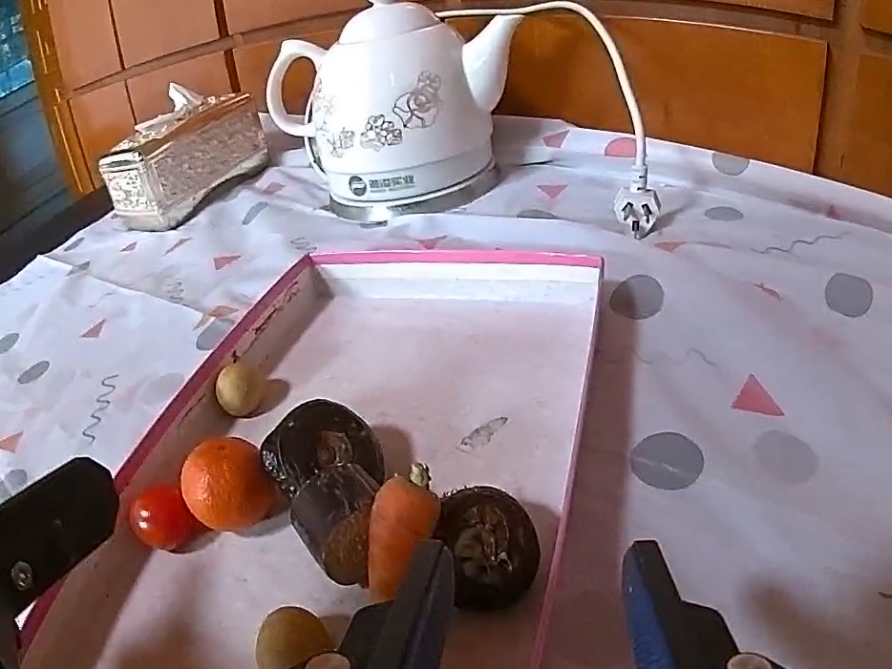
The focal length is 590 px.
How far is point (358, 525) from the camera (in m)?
0.179
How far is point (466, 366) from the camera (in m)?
0.286
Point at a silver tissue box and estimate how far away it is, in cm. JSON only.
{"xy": [182, 161], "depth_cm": 48.4}
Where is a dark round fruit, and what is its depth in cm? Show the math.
Pixel: (493, 559)
Opposite edges: (469, 487), (508, 607)
Size in pixels = √((508 − 469)² + (607 − 487)²) = 126 px
True size ≈ 4.2 cm
Distance from the camera = focal length × true size / size in pixels = 590 × 4.2 / 126 = 19.7 cm
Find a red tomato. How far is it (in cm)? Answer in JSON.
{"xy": [163, 516], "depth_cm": 19.6}
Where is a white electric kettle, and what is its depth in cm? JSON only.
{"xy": [402, 114], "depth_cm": 38.5}
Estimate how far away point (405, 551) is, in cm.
16.6
